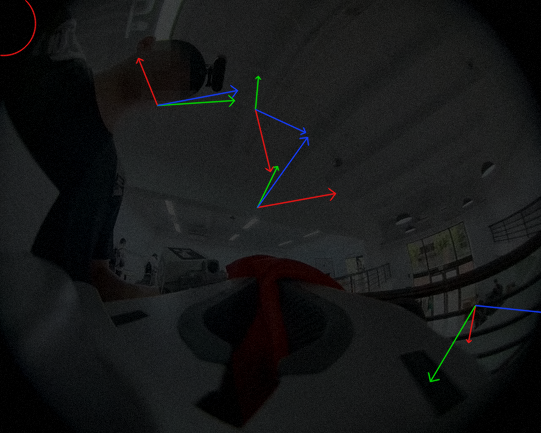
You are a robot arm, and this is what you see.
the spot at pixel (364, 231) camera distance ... 4.11 meters.
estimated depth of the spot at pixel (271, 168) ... 2.72 meters.
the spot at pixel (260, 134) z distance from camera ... 2.00 meters.
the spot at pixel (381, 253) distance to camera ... 4.79 meters.
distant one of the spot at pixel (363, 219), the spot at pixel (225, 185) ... The spot at pixel (363, 219).
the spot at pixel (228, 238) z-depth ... 5.86 meters.
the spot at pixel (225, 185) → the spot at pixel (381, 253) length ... 7.03 meters.
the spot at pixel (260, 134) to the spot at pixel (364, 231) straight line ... 4.71 meters.
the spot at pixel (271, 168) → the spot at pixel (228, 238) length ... 4.26 meters.
